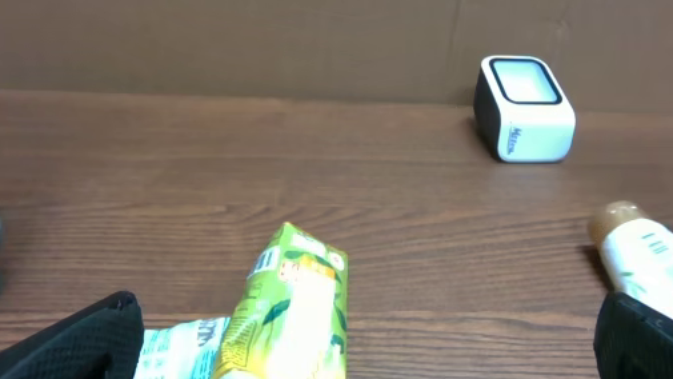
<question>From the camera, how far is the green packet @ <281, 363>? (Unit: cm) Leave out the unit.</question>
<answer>22.1</answer>
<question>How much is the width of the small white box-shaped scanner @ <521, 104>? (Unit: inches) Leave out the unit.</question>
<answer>4.3</answer>
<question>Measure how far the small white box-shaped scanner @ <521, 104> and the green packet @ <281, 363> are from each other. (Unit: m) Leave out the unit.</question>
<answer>0.381</answer>
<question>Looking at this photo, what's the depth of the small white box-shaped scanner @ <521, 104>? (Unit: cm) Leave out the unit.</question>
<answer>48.3</answer>
